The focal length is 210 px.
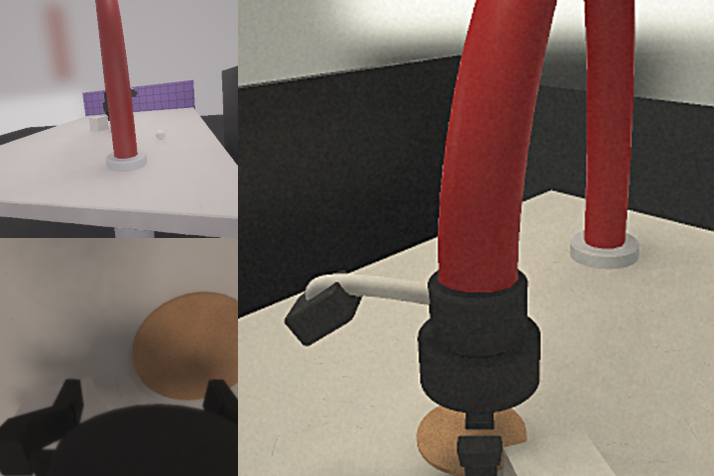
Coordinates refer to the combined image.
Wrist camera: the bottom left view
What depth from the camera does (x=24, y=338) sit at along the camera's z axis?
0.158 metres

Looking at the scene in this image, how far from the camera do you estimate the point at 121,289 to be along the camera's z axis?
0.441 ft

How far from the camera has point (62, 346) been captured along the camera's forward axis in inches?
6.31

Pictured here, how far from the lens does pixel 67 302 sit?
0.141 metres

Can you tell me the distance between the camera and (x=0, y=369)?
0.175m

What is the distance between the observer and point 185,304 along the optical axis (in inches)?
5.25

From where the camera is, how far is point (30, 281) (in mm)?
134
